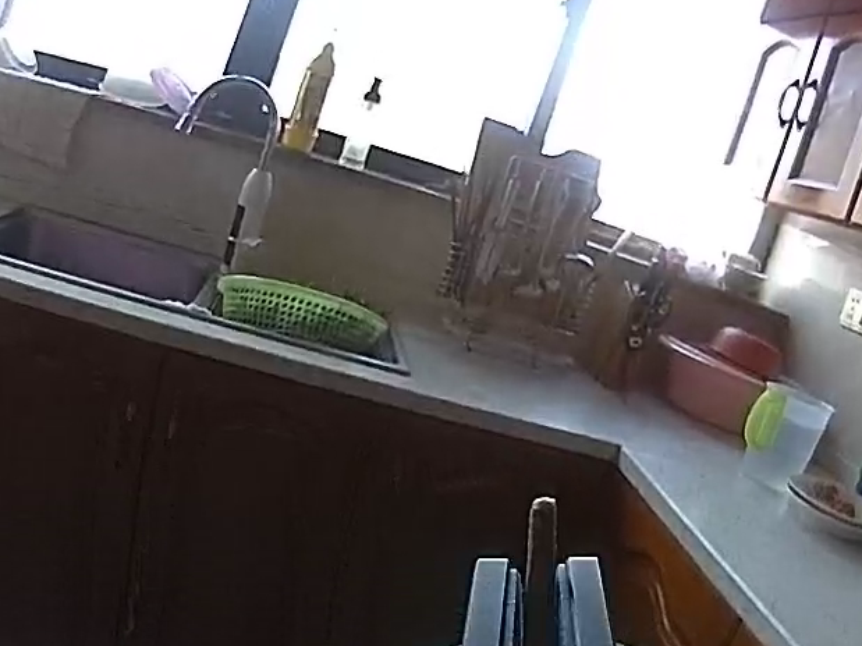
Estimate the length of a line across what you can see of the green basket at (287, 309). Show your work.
Physical size ≈ 31.7 cm
Edge pixels: (217, 291), (384, 333)
Size in the image = √((384 − 217)² + (333 − 291)²) = 172 px
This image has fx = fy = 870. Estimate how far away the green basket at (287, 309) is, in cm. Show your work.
Depth = focal length × physical size ÷ size in the image = 870 × 31.7 ÷ 172 = 160.3 cm
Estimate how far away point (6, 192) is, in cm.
160.3
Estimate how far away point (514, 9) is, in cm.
185.1
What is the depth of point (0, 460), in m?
1.191
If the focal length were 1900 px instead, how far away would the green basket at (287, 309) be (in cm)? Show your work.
Depth = focal length × physical size ÷ size in the image = 1900 × 31.7 ÷ 172 = 350.2 cm
